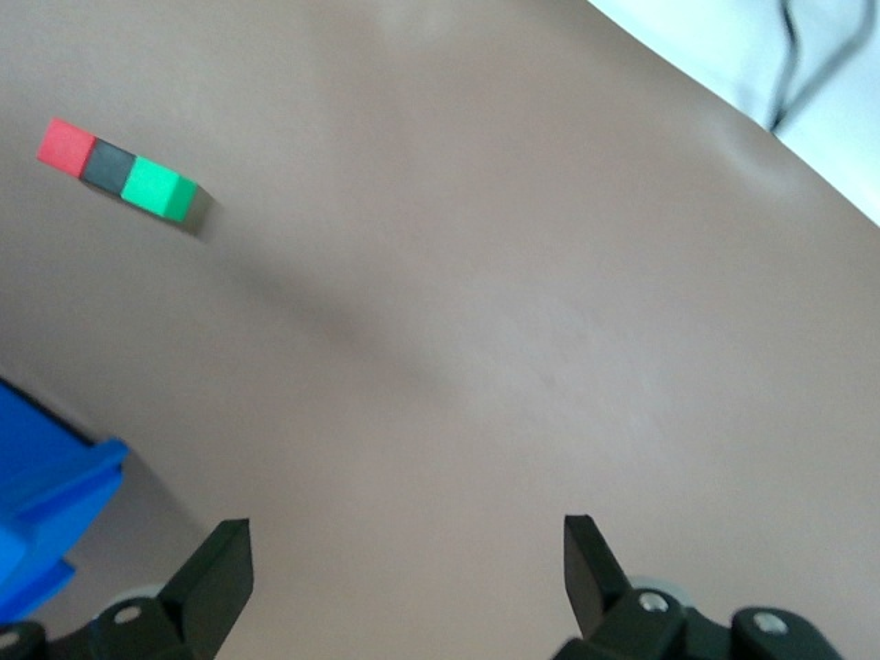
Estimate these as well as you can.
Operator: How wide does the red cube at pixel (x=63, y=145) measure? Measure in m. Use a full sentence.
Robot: For the red cube at pixel (x=63, y=145), the width is 0.036 metres.
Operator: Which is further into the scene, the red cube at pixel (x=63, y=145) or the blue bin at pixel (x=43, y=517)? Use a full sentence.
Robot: Comparing the blue bin at pixel (x=43, y=517) and the red cube at pixel (x=63, y=145), the more distant object is the red cube.
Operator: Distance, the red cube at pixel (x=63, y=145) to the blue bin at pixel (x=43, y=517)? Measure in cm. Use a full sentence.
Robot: distance from the red cube at pixel (x=63, y=145) to the blue bin at pixel (x=43, y=517) is roughly 27.8 centimetres
